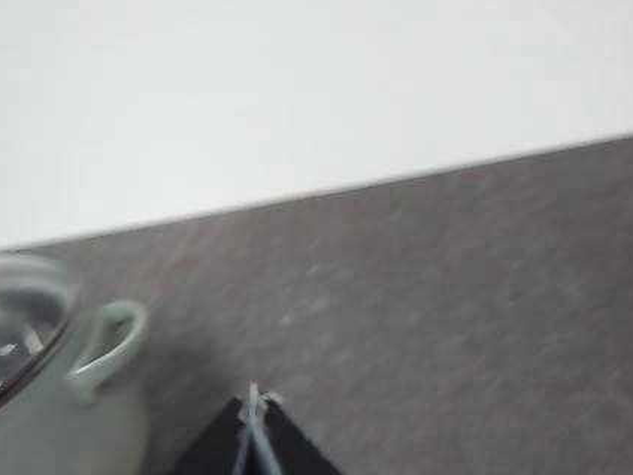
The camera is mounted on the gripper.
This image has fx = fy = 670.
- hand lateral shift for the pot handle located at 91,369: Left 9.0 centimeters.
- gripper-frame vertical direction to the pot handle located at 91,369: Down.
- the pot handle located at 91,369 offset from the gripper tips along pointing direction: 20.9 centimeters.
